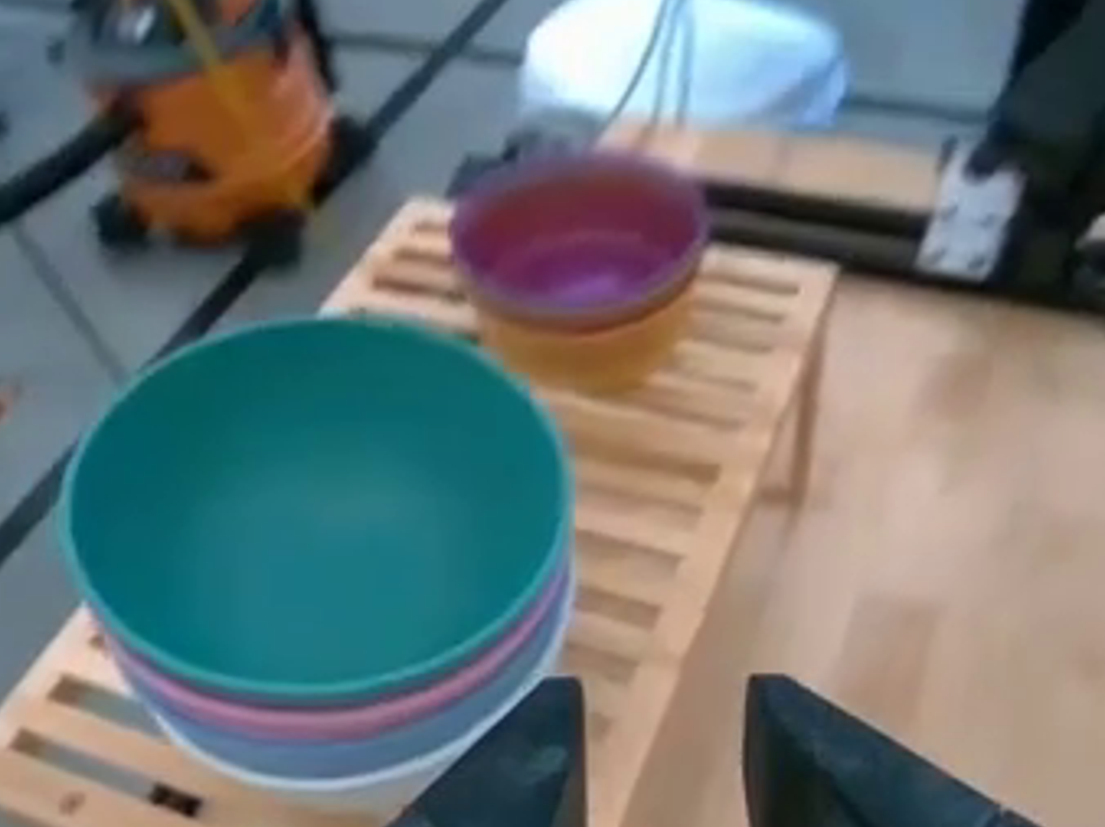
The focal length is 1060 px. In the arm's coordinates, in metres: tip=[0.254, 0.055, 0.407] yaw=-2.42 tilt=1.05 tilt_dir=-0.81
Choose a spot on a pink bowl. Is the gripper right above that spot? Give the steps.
Pink bowl: at (272, 724)
Going straight down, the gripper lands: below the image
Offset right in the image ≈ -0.105 m
Offset up in the image ≈ 0.090 m
Image right, in the arm's axes = (cos(yaw), sin(yaw)) = (cos(-2.42), sin(-2.42)) = (-0.751, -0.661)
Image up, in the arm's axes = (-sin(yaw), cos(yaw)) = (0.661, -0.751)
Move = offset right × image right + offset up × image up = -0.105 × (-0.751, -0.661) + 0.090 × (0.661, -0.751) = (0.138, 0.002) m
Goal = tip + move = (0.254, 0.055) + (0.138, 0.002) = (0.392, 0.057) m
Distance to move = √(0.138² + 0.002²) = 0.138 m
Lined up (within 0.02 m)? 0.138 ≥ 0.02, so no
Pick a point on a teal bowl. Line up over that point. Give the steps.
Teal bowl: at (318, 511)
Going straight down, the gripper lands: below the image
Offset right in the image ≈ -0.114 m
Offset up in the image ≈ 0.185 m
Image right, in the arm's axes = (cos(yaw), sin(yaw)) = (cos(-2.42), sin(-2.42)) = (-0.751, -0.661)
Image up, in the arm's axes = (-sin(yaw), cos(yaw)) = (0.661, -0.751)
Move = offset right × image right + offset up × image up = -0.114 × (-0.751, -0.661) + 0.185 × (0.661, -0.751) = (0.208, -0.064) m
Goal = tip + move = (0.254, 0.055) + (0.208, -0.064) = (0.462, -0.009) m
Distance to move = √(0.208² + (-0.064)²) = 0.218 m
Lined up before moving (within 0.02 m)? 0.218 ≥ 0.02, so no
